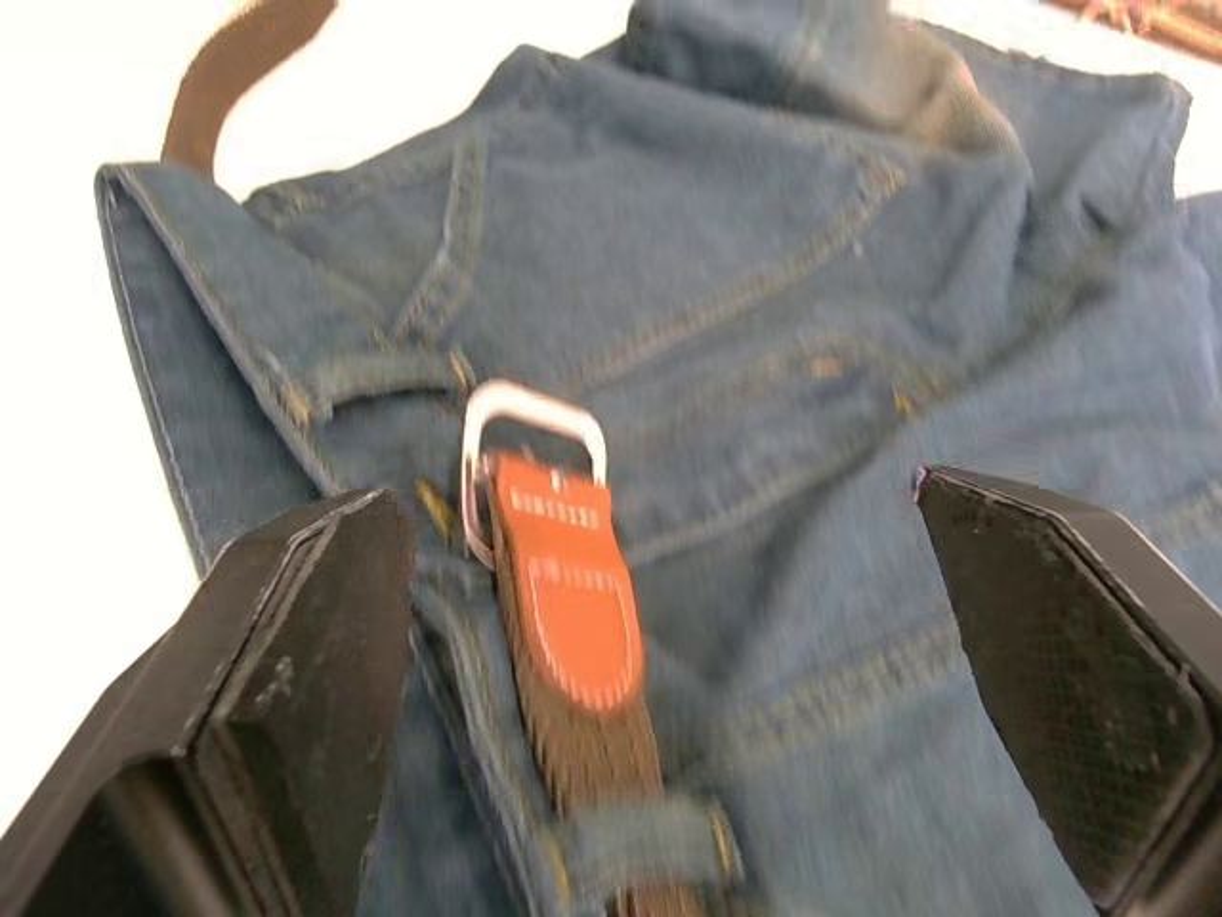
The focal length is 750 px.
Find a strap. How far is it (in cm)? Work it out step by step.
Pixel: (562, 572)
Opposite edges: (542, 467), (606, 801)
Apparent span = sqrt((606 - 542)^2 + (801 - 467)^2) = 340 px
Real span: about 7.4 cm
Depth = focal length * real span / apparent span = 750 * 7.4 / 340 = 16.3 cm
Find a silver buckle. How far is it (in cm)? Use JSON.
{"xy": [499, 400], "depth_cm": 20.5}
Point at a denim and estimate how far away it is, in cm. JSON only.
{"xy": [829, 247], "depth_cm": 26.1}
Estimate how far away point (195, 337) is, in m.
0.208
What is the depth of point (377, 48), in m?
0.349
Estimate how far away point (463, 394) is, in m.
0.213
